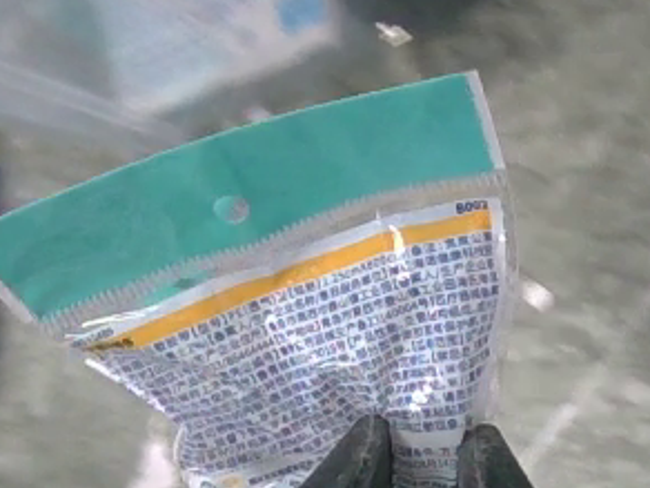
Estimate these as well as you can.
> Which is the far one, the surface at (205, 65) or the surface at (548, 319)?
surface at (205, 65)
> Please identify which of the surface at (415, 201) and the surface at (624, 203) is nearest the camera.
surface at (415, 201)
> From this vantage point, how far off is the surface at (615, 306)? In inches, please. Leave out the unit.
9.2
